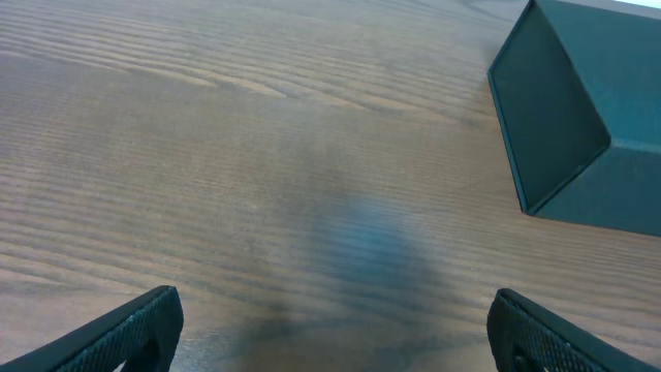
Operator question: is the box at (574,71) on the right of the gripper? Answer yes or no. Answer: Yes.
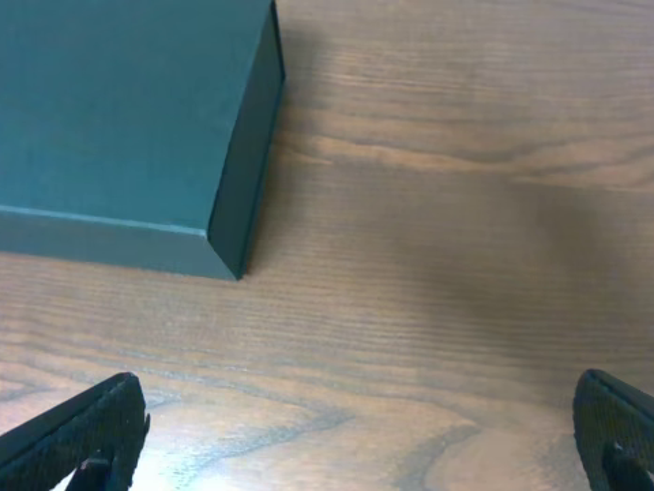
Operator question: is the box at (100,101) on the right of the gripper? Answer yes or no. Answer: No.
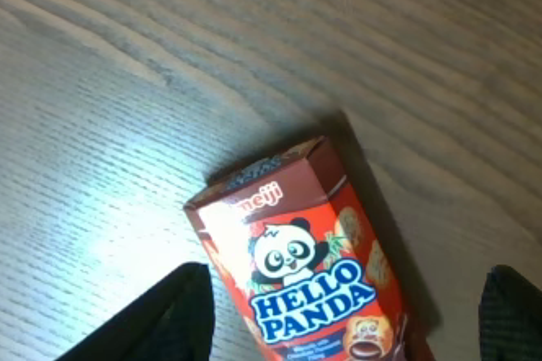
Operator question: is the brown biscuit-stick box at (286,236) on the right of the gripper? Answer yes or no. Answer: No.
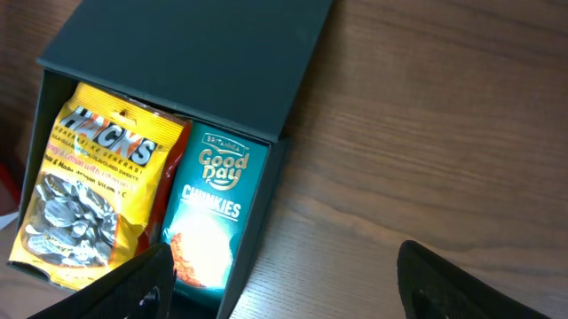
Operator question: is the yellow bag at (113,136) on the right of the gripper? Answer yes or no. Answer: No.
